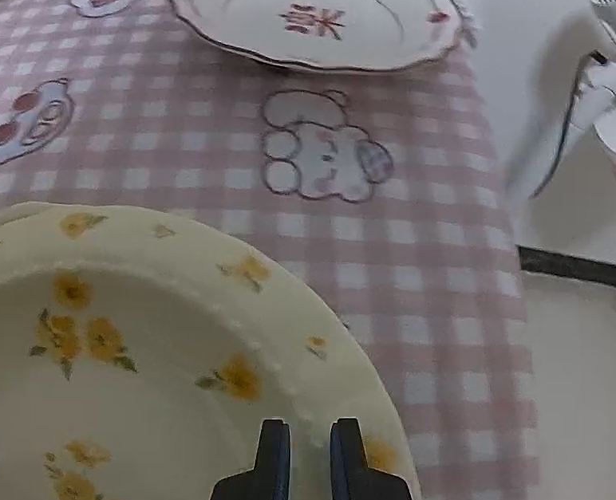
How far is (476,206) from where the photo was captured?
23.1 centimetres

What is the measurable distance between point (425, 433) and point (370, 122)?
159 millimetres

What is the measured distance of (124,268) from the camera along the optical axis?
0.126 metres

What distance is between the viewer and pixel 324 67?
225 millimetres

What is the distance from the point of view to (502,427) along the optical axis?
0.173m

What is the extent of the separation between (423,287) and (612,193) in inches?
33.06

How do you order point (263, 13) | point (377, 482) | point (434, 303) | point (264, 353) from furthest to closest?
point (263, 13) → point (434, 303) → point (264, 353) → point (377, 482)

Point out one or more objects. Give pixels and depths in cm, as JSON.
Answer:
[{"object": "top plate", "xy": [120, 403], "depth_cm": 12.8}]

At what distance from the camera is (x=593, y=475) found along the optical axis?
0.854 meters

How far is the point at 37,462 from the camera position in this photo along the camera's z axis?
4.89 inches

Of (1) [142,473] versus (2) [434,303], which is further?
(2) [434,303]

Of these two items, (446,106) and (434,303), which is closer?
(434,303)

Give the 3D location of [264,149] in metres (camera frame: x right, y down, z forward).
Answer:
(-0.021, -0.049, 0.234)

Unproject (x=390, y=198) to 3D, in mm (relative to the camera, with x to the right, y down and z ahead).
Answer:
(38, -25, 227)

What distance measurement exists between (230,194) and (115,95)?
99 millimetres

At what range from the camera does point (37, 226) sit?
13.8 cm

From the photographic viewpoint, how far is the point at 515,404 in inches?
7.05

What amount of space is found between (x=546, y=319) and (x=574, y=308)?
0.101 meters
